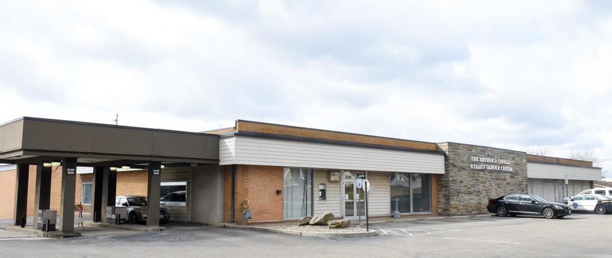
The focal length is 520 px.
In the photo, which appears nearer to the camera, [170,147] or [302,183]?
[170,147]

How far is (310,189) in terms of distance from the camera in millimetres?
24216

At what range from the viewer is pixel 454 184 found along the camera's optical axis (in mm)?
30320

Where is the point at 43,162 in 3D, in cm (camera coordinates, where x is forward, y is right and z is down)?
(1998, -992, 127)

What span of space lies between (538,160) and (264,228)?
2722 cm

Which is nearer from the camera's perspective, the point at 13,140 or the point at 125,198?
the point at 13,140

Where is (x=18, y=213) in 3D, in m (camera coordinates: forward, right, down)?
(21.79, -11.82, 3.48)

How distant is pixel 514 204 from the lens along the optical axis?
28993 mm

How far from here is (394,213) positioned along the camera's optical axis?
1074 inches

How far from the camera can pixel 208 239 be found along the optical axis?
16887 mm

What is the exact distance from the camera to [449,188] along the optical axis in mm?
29957

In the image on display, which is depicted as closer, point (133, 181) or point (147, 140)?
point (147, 140)

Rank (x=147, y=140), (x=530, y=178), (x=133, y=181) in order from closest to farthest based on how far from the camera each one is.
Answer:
(x=147, y=140)
(x=133, y=181)
(x=530, y=178)

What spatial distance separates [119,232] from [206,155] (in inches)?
175

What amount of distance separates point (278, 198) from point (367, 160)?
5.56m

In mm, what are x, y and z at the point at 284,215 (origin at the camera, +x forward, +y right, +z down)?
(23048, -934, 3819)

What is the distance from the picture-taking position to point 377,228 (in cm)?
2107

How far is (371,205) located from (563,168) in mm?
22710

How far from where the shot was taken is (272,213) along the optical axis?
22.4 meters

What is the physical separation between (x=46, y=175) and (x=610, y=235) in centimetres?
2091

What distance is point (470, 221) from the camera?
83.7 ft

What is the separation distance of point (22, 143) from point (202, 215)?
27.7ft

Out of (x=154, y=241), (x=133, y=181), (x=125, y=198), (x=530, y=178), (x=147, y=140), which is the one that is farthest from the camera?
(x=530, y=178)
